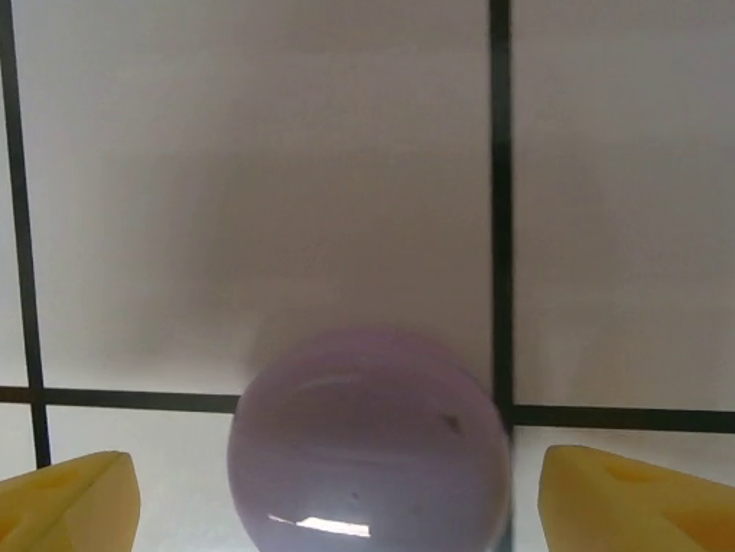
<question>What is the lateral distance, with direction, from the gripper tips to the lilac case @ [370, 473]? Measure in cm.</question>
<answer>right: 0.5 centimetres</answer>
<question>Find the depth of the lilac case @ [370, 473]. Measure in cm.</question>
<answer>9.2 centimetres</answer>
